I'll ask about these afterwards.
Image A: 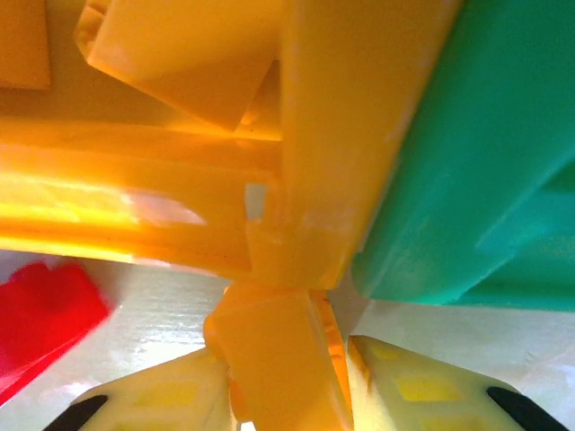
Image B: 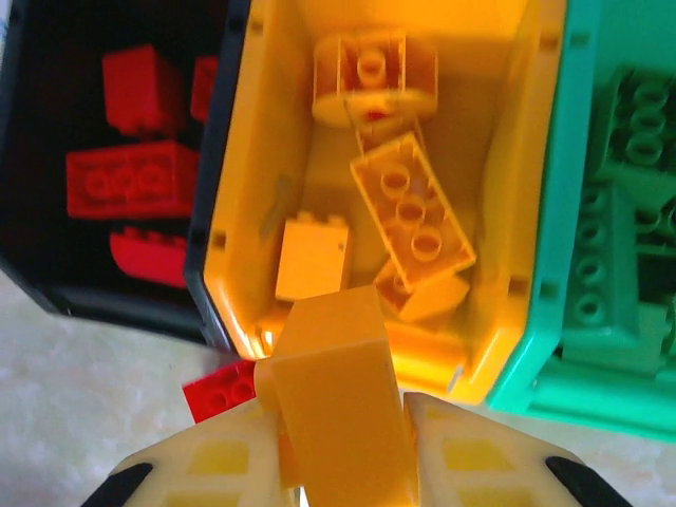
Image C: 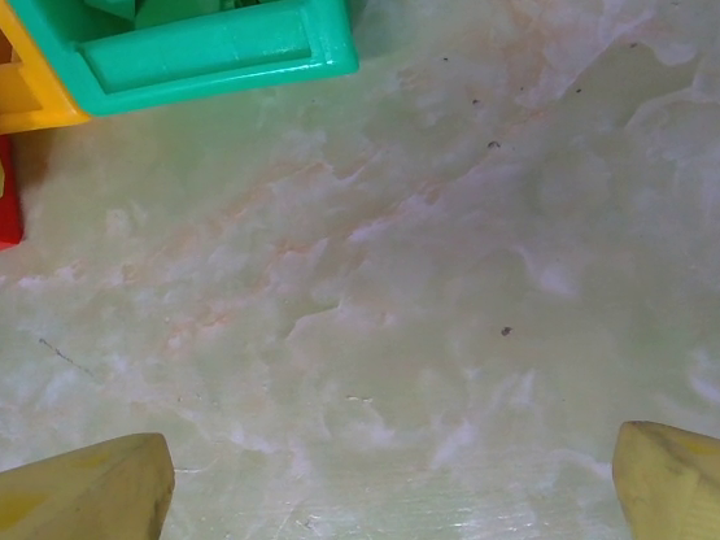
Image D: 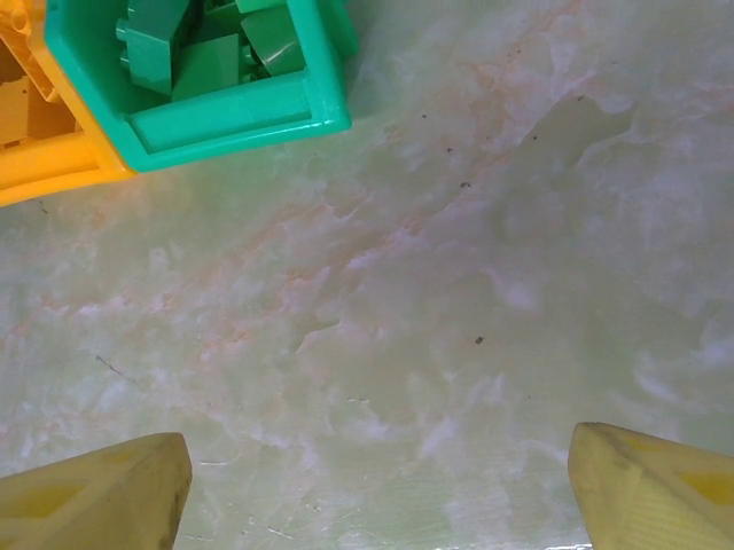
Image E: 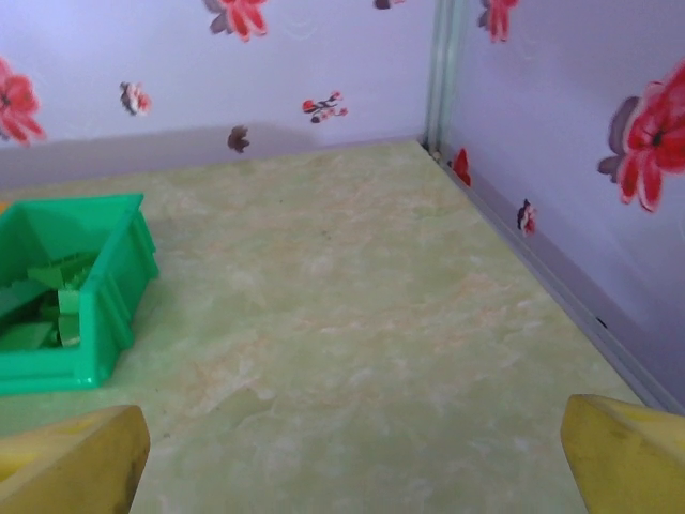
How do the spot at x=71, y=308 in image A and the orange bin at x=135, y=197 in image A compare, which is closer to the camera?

The orange bin at x=135, y=197 in image A is in front.

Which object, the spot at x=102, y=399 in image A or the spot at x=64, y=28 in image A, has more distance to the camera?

The spot at x=64, y=28 in image A.

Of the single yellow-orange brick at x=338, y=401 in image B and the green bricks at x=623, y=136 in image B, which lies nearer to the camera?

The single yellow-orange brick is in front.

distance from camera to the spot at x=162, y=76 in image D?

Approximately 8.3 inches.

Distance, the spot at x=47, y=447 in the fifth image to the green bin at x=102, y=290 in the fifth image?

Roughly 10.2 inches.

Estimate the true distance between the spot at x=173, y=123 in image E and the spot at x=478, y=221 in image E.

It's about 17.5 inches.

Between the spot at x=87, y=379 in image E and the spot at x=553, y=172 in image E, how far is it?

About 18.7 inches apart.

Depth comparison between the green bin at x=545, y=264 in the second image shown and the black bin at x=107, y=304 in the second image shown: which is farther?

It would be the black bin.

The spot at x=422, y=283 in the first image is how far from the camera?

The depth is 2.0 inches.

